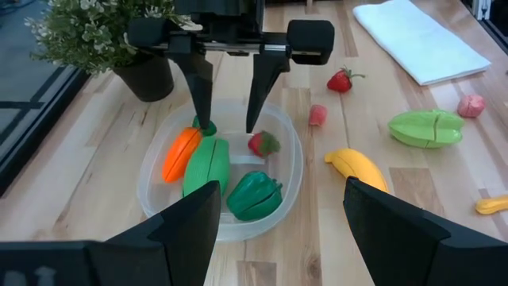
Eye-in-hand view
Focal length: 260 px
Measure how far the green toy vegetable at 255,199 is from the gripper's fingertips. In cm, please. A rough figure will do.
That's about 15 cm.
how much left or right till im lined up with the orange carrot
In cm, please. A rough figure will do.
Roughly 9 cm left for the orange carrot.
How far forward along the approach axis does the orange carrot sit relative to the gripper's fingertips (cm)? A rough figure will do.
19 cm.
